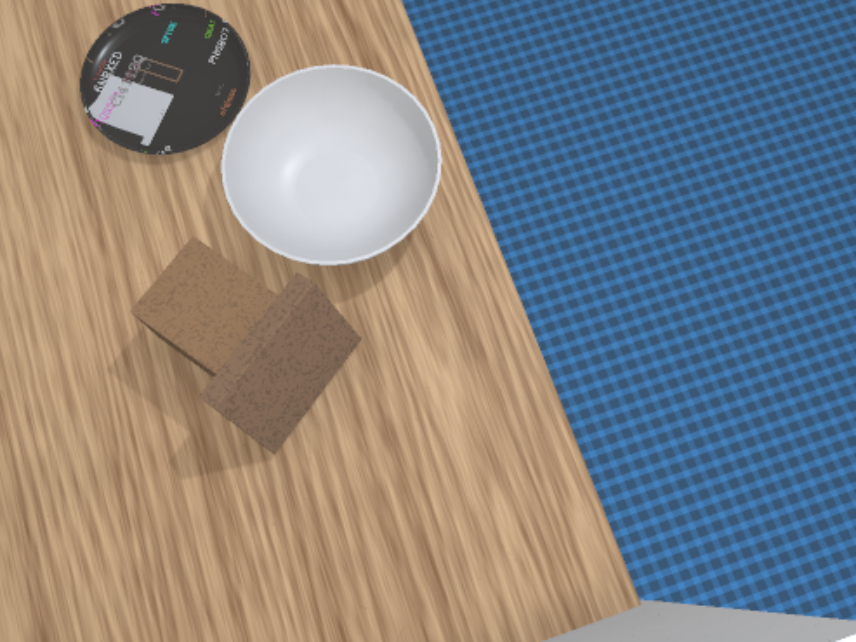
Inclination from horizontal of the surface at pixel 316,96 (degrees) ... 56°
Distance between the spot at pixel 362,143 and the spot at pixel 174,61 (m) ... 0.203 m
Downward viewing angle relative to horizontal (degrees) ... 73°
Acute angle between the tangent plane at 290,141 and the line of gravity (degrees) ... 54°
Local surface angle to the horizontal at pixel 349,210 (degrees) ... 0°
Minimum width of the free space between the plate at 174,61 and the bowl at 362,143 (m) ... 0.038 m
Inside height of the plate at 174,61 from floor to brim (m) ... 0.012 m
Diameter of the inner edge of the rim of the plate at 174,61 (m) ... 0.158 m
